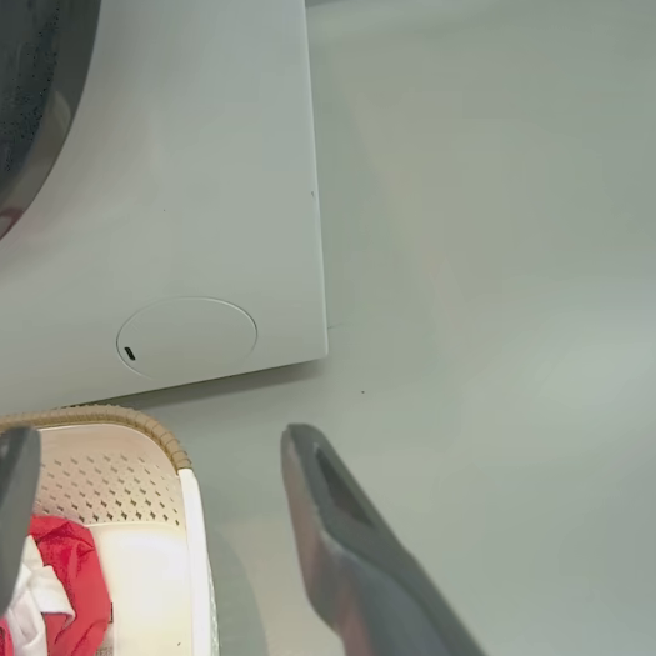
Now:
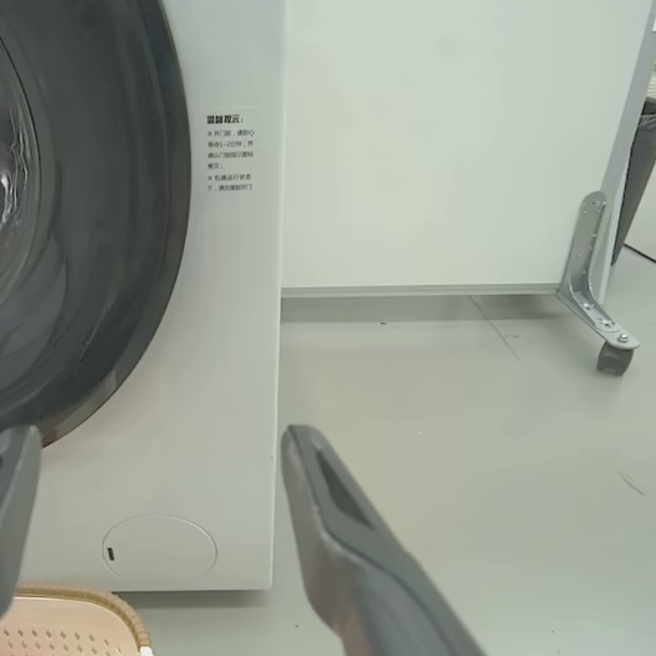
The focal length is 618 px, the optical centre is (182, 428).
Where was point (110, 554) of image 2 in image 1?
[129, 353]
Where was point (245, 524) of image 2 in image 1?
[285, 288]
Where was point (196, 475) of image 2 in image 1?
[212, 237]
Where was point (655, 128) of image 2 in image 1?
out of view
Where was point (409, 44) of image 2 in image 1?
out of view
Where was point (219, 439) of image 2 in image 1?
[233, 180]
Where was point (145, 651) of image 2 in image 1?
[184, 473]
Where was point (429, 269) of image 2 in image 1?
out of view
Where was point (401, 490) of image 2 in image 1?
[475, 203]
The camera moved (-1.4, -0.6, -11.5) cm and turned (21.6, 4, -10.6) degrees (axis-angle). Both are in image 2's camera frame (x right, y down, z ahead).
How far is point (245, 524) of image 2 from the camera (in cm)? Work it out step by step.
Same point in image 1: (285, 288)
Lens distortion: small
With the camera's turn undone = (285, 288) rotated by (-21.6, -4, 10.6) degrees = (242, 540)
Disparity in y = 540 - 524 = 16 px
Pixels from centre = 540 - 428 = 112 px
Depth = (focal length · move down - pixels from centre · move ahead) / disparity = (618 · (-0.6) - 112 · (-11.5)) / 16 = (-370.8 - (-1288)) / 16 = 917.2 / 16 = 57.3 cm
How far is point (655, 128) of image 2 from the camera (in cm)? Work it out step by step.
Same point in image 1: out of view, so can't triangulate
Estimated depth ≈ 110.7 cm
